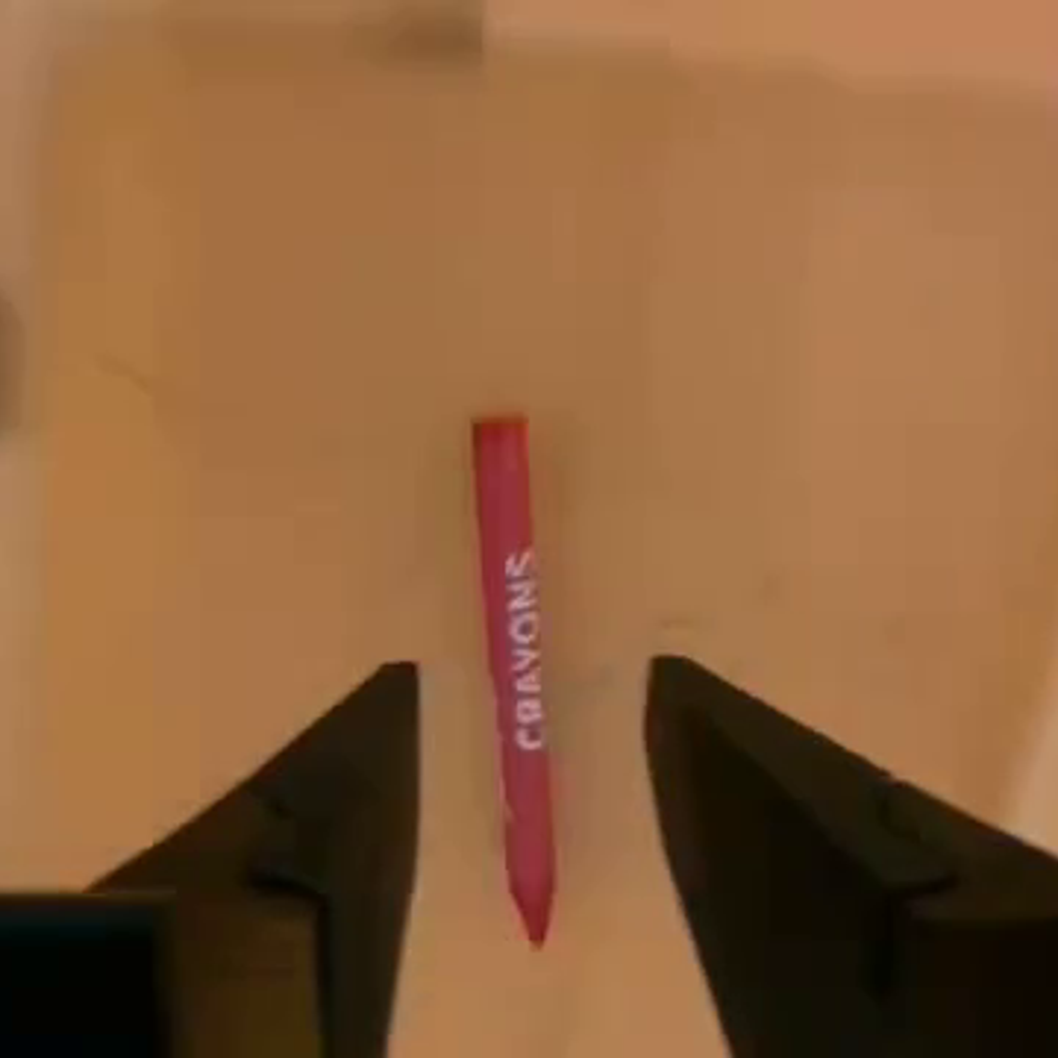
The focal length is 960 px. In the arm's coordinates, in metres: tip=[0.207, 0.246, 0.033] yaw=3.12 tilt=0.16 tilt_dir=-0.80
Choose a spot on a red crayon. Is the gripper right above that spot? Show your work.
Red crayon: pixel (512, 662)
Where the gripper would land: (536, 618)
Error right in the image ≈ -0.003 m
Error up in the image ≈ -0.007 m
Image right, in the arm's axes = (cos(yaw), sin(yaw)) = (cos(3.12), sin(3.12)) = (-1.000, 0.022)
Image up, in the arm's axes = (-sin(yaw), cos(yaw)) = (-0.022, -1.000)
Move = error right × image right + error up × image up = -0.003 × (-1.000, 0.022) + (-0.007) × (-0.022, -1.000) = (0.003, 0.007) m
Goal = tip + move = (0.207, 0.246) + (0.003, 0.007) = (0.210, 0.253) m
Distance to move = √(0.003² + 0.007²) = 0.008 m
Lined up (within 0.02 m)? 0.008 < 0.02, so yes
